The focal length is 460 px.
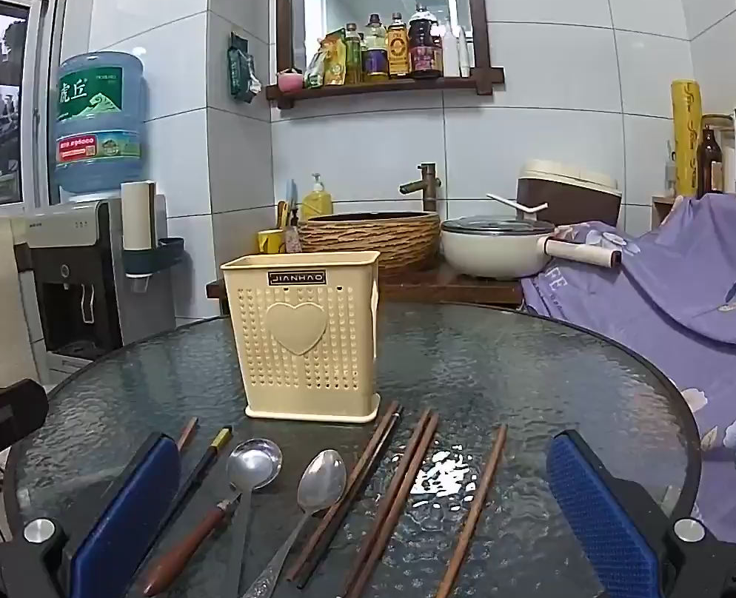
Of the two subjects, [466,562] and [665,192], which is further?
[665,192]

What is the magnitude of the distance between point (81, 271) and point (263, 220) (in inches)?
25.28

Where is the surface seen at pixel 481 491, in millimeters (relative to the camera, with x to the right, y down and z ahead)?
(84, 142, 309)

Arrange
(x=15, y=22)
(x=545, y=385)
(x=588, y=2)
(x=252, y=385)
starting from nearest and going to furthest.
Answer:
(x=252, y=385), (x=545, y=385), (x=15, y=22), (x=588, y=2)

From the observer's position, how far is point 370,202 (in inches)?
58.51

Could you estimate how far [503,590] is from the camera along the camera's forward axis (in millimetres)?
217

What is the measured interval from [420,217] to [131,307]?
78.4cm

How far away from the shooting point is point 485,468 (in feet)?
1.136

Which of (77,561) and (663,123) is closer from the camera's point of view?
(77,561)

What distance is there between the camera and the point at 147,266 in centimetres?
103.1

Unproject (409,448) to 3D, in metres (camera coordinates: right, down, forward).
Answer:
(0.036, 0.127, 0.375)

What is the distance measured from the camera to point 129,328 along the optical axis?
1085 mm

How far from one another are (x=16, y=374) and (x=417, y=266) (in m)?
1.173

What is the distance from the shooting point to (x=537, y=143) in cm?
131.9

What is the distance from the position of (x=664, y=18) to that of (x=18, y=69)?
2.090 metres

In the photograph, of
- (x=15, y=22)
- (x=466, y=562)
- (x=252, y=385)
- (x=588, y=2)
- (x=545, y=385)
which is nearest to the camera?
(x=466, y=562)

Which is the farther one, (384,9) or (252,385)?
(384,9)

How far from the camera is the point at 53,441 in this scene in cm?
37.7

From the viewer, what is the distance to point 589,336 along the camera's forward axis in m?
0.642

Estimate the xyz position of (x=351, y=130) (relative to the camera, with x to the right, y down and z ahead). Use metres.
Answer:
(-0.054, -0.559, 1.446)

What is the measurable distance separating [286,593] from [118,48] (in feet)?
5.018

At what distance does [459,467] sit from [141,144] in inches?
49.41

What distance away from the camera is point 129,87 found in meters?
1.021
